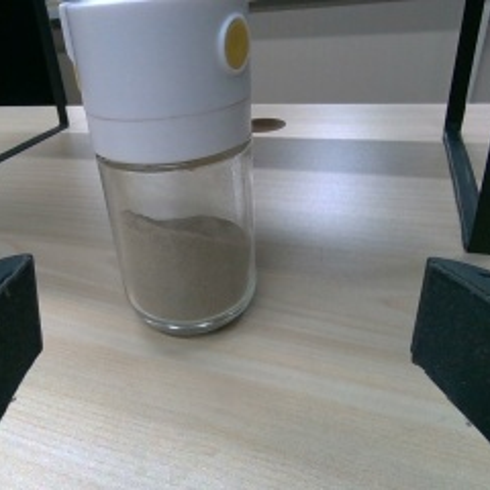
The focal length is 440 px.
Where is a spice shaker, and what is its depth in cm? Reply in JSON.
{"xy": [158, 52], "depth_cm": 16.0}
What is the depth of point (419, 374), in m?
0.203
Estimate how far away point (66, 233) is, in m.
0.357
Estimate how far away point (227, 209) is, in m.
0.206
